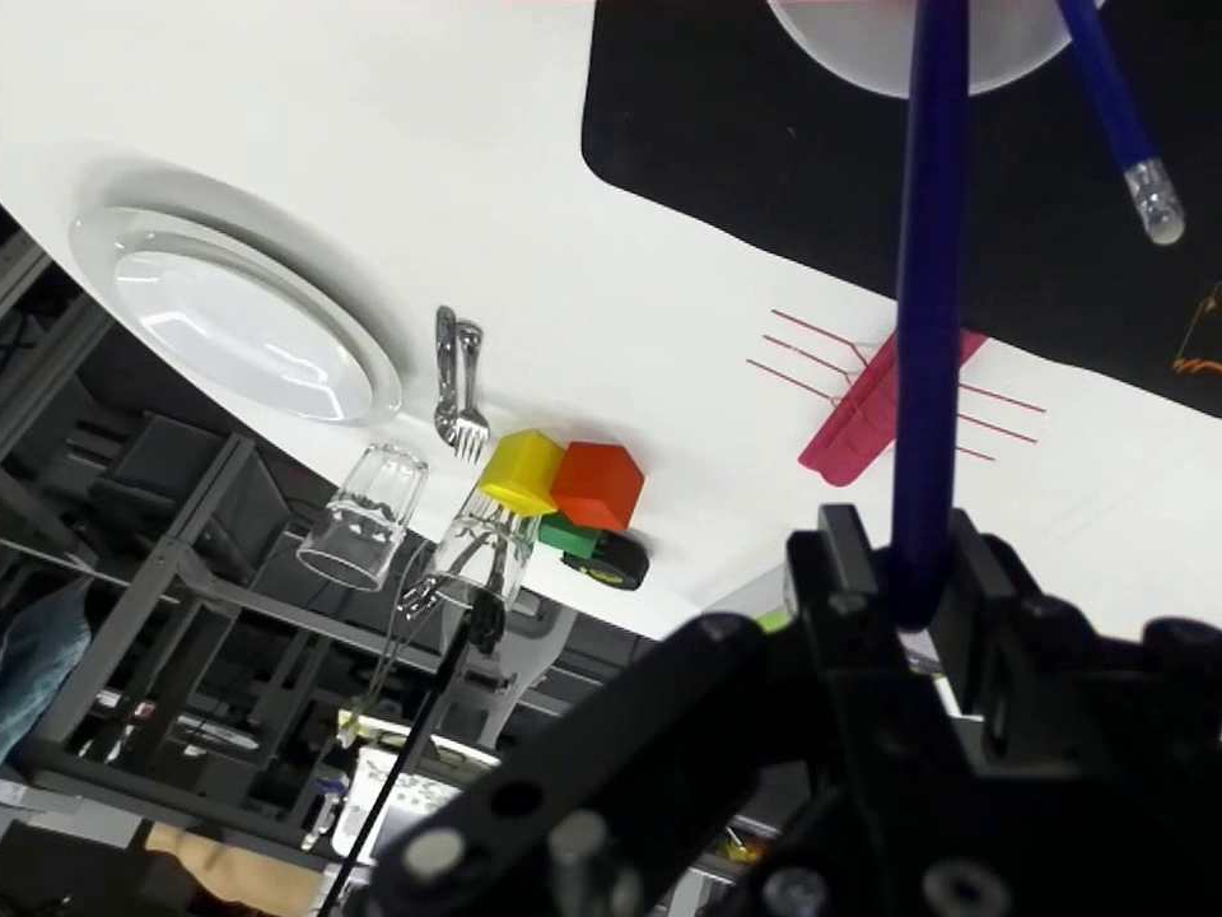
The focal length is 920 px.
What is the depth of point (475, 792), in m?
0.089
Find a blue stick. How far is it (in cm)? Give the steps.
Pixel: (936, 112)
Endpoints: (898, 313), (960, 315)
Apparent size = √((960 - 898)² + (315 - 313)²) = 62 px
Real size ≈ 1.0 cm
Depth = focal length × real size / apparent size = 920 × 1.0 / 62 = 14.8 cm
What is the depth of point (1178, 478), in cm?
54.4
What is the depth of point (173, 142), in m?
0.542
